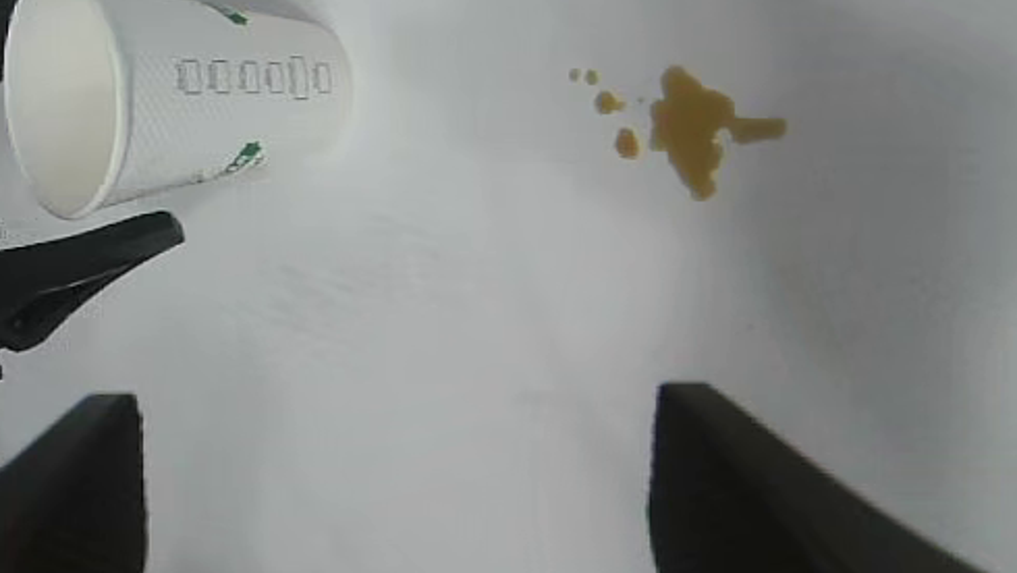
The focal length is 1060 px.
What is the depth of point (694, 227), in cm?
31.0
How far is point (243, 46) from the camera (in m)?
0.365
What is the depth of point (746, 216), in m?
0.298
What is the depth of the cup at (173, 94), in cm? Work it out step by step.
Actual size ≈ 6.4 cm
Opposite edges: (153, 191), (193, 3)
Size in pixels = √((193 − 153)² + (191 − 3)²) = 192 px
Depth = focal length × actual size ÷ size in pixels = 1060 × 6.4 ÷ 192 = 35.3 cm
